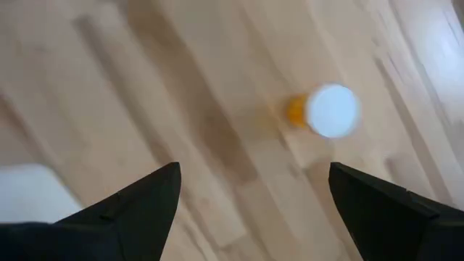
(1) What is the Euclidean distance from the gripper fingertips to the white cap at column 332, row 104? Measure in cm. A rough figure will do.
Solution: 12
